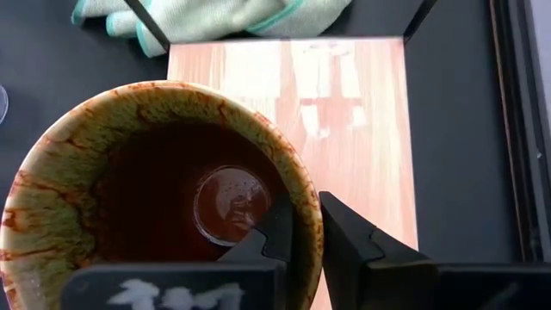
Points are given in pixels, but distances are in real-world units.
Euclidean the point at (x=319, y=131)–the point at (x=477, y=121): 16 cm
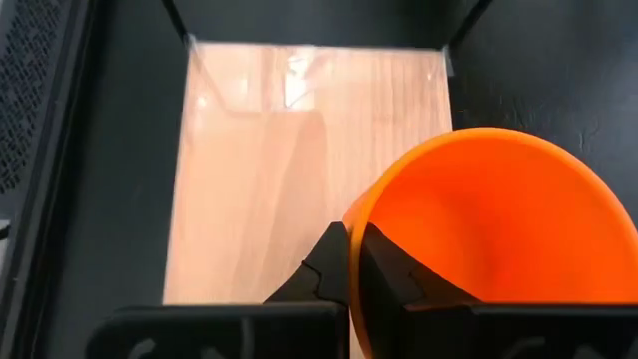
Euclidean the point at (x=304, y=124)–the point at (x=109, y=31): 17 cm
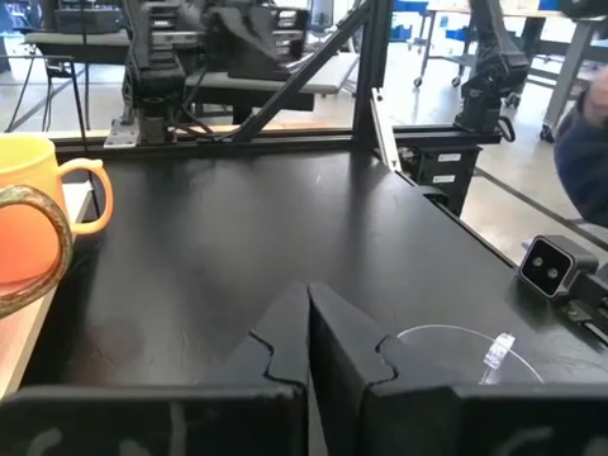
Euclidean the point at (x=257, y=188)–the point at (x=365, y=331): 48 cm
